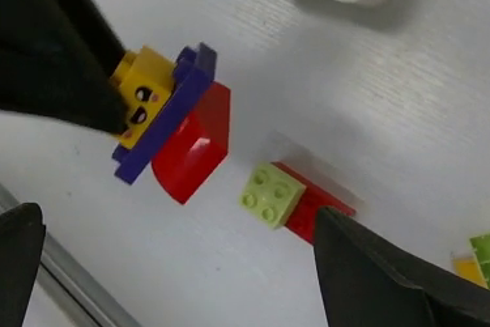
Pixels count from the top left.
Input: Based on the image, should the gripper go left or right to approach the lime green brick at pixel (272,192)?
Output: right
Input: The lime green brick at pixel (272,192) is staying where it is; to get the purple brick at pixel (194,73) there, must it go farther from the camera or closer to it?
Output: farther
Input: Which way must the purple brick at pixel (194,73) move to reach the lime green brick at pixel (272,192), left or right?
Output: right
